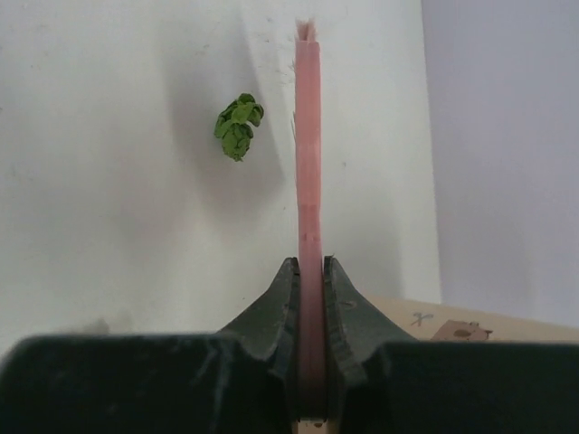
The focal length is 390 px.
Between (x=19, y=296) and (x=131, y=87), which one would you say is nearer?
(x=19, y=296)

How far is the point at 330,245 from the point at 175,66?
7.92 inches

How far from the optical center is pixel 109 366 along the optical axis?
33 mm

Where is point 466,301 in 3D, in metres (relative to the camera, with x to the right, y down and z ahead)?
(0.235, 0.112, 0.502)

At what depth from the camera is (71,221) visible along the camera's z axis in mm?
204

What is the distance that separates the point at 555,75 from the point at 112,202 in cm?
44.6

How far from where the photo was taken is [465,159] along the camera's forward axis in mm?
474

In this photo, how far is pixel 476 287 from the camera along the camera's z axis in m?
0.488

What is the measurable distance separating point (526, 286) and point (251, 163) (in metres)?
0.372

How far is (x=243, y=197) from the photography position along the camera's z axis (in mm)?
280

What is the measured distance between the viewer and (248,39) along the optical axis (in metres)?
0.276

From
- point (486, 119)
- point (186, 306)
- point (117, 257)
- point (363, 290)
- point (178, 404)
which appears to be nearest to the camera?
point (178, 404)

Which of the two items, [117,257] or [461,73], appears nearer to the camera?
[117,257]

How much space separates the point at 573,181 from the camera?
1.303ft

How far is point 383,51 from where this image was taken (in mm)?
414

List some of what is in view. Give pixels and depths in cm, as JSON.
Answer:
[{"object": "green scrap", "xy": [238, 126], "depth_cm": 25.0}, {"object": "pink hand brush", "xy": [308, 136], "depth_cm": 12.5}]

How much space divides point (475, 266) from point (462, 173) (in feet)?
0.397

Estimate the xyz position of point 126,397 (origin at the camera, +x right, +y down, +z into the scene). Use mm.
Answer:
(-13, 14, 31)
